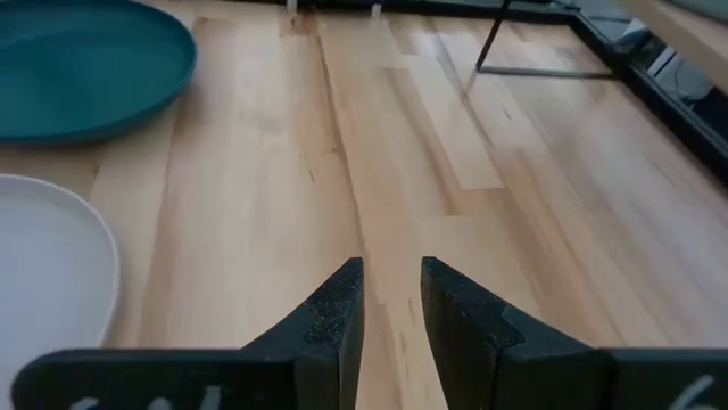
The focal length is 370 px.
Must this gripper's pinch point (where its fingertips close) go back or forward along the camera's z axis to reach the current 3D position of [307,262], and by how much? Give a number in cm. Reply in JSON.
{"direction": "forward", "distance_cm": 13.6}

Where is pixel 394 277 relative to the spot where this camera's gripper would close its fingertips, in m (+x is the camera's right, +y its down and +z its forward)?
(0.010, 0.028, 0.139)

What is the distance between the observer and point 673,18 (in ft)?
0.724

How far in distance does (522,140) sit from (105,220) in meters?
0.358

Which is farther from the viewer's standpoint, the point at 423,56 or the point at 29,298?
the point at 423,56

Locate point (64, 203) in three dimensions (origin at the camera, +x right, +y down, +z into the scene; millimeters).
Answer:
(-193, -3, 236)

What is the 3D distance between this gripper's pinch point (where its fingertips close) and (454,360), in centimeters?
3.4

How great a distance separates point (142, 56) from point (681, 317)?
19.49 inches

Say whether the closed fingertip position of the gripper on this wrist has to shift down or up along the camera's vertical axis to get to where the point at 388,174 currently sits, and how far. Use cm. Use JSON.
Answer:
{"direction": "up", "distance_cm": 4.6}

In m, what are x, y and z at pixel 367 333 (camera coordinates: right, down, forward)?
(0.003, 0.075, 0.223)

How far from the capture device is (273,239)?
0.824 feet

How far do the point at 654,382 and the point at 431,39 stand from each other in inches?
19.23

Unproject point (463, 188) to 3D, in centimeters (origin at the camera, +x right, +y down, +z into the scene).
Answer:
(8.4, -1.6, 31.0)

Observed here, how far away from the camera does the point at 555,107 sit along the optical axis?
412 mm

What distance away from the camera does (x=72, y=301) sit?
0.675 ft

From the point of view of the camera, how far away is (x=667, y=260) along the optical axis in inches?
11.69

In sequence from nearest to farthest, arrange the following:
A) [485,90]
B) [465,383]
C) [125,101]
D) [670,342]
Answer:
[465,383], [670,342], [125,101], [485,90]

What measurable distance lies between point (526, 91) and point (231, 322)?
39.1 centimetres

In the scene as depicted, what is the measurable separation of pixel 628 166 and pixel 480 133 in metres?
0.154

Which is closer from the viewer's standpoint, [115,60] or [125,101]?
[125,101]

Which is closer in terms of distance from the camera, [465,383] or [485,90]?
[465,383]

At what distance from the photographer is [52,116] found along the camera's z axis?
0.934 ft

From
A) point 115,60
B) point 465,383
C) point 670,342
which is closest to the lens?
point 465,383

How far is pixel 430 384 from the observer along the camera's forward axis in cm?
21.0

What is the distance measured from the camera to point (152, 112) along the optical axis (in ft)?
0.916

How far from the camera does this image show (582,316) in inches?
9.97

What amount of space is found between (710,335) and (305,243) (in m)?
0.293
